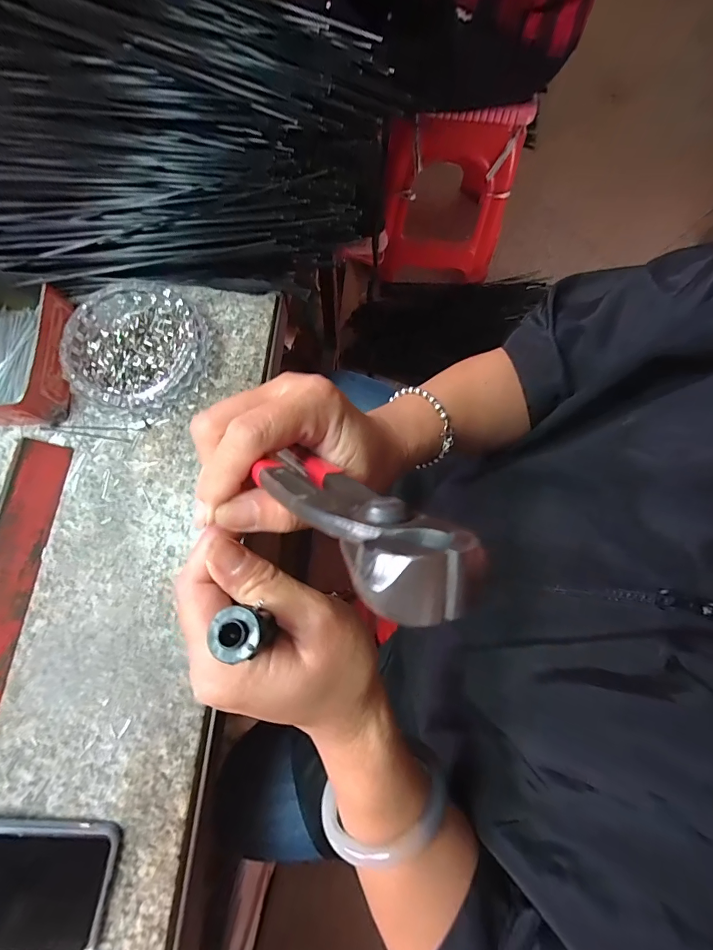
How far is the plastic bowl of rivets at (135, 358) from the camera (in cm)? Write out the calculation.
Endpoints: (60, 347), (210, 347)
Real span: about 13.5 cm
Span in pixels = 210 - 60 = 150 px
Focal length: about 400 px
Distance = focal length * real span / span in pixels = 400 * 13.5 / 150 = 36.0 cm
